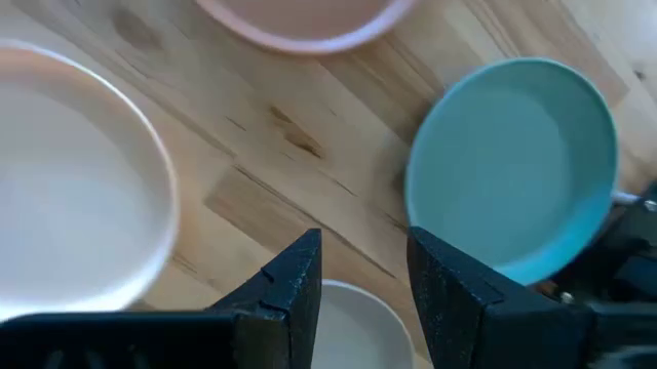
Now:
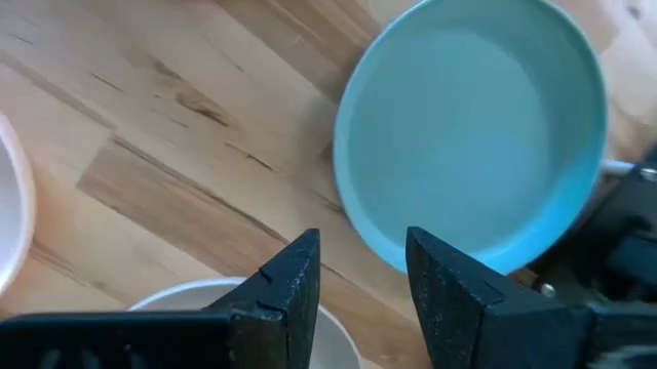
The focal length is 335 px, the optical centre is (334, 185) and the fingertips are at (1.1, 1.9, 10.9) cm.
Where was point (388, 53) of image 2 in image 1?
[449, 106]
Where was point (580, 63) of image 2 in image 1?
[600, 119]
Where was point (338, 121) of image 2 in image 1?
[409, 159]
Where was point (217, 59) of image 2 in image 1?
[319, 107]
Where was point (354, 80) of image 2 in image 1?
[424, 127]
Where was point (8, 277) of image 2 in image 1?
[154, 274]
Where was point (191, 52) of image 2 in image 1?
[300, 101]
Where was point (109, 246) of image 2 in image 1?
[222, 251]
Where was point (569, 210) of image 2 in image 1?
[584, 233]
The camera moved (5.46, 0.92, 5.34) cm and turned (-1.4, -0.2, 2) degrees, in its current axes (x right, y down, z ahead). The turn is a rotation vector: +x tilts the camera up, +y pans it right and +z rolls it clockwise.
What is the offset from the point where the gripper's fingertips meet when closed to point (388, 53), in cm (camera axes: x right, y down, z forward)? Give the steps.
In image 1: (449, 106)
Lens distortion: small
With the camera's turn undone = (449, 106) rotated by (1.4, 0.2, -2) degrees = (448, 93)
Shift in x = 448 - 388 = 60 px
Pixels from centre = 448 - 334 = 114 px
Depth = (focal length * move right - pixels from centre * move ahead) / shift = (335 * 5.46 - 114 * 5.34) / 60 = (1829.1 - 608.76) / 60 = 1220.34 / 60 = 20.3 cm
Right of the camera = (x - centre x) * depth / focal length = (388 - 334) * 20.3 / 335 = 3.3 cm
Down from the camera = (y - centre y) * depth / focal length = (53 - 185) * 20.3 / 335 = -8.0 cm
From the fingertips = (right, down, depth) - fingertips = (3.3, -8.0, 20.3) - (1.1, 1.9, 10.9) = (2.2, -9.9, 9.4) cm
Between the fingers? no
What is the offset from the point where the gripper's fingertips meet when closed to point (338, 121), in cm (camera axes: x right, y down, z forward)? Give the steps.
In image 1: (409, 159)
Lens distortion: small
With the camera's turn undone = (409, 159) rotated by (1.4, 0.2, -2) degrees = (409, 148)
Shift in x = 409 - 338 = 71 px
Pixels from centre = 409 - 334 = 75 px
Depth = (focal length * move right - pixels from centre * move ahead) / shift = (335 * 5.46 - 75 * 5.34) / 71 = (1829.1 - 400.5) / 71 = 1428.6 / 71 = 20.1 cm
Right of the camera = (x - centre x) * depth / focal length = (338 - 334) * 20.1 / 335 = 0.2 cm
Down from the camera = (y - centre y) * depth / focal length = (121 - 185) * 20.1 / 335 = -3.8 cm
From the fingertips = (right, down, depth) - fingertips = (0.2, -3.8, 20.1) - (1.1, 1.9, 10.9) = (-0.9, -5.7, 9.2) cm
Between the fingers? no
